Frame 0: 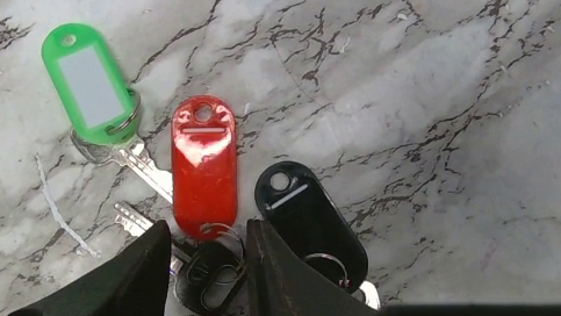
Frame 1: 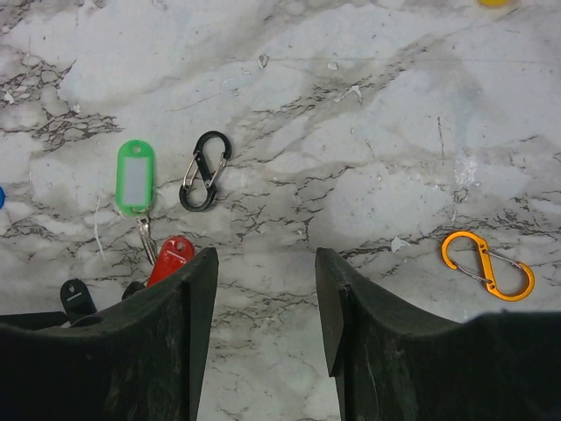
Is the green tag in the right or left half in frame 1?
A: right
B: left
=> B
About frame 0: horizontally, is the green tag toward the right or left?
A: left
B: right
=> A
